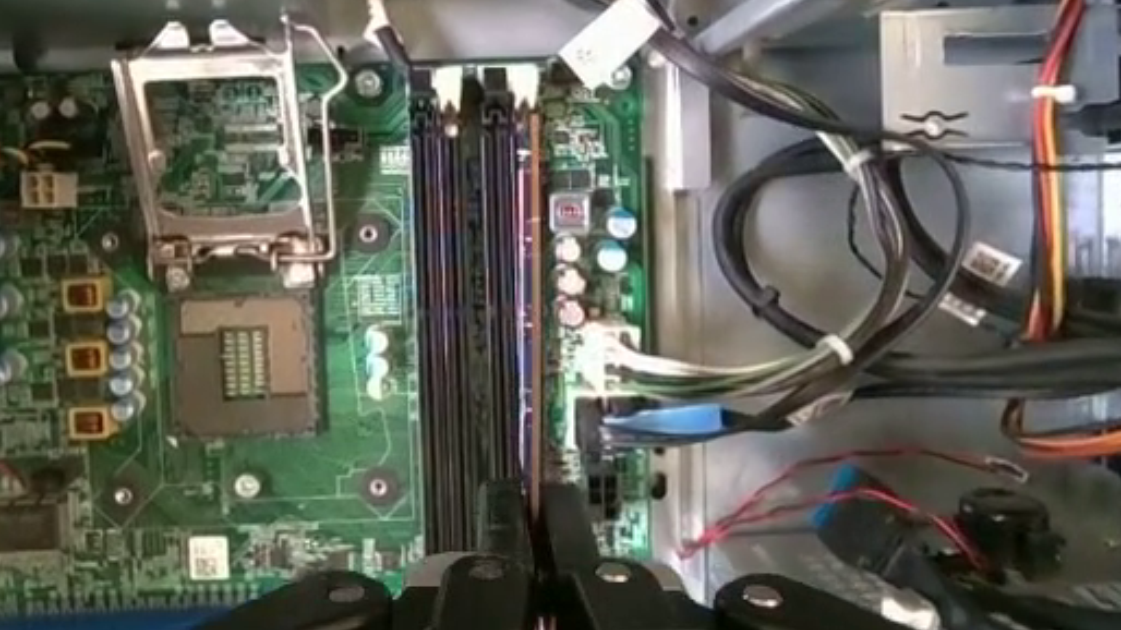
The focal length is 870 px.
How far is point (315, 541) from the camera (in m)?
0.254
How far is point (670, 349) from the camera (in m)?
0.264
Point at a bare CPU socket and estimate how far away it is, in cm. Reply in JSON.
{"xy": [240, 367], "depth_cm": 25.0}
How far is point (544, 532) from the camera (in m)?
0.141
